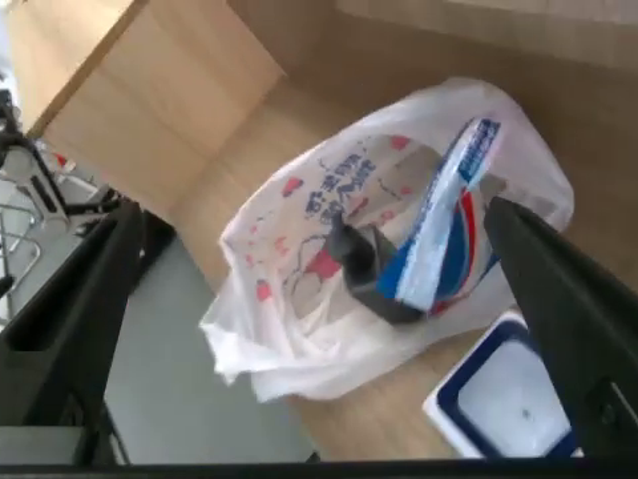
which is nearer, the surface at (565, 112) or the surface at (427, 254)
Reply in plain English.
Closer: the surface at (427, 254)

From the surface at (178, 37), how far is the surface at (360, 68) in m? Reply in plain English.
Around 0.266 m, point to point.

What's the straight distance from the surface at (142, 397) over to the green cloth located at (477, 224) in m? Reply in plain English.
This photo doesn't show any green cloth.

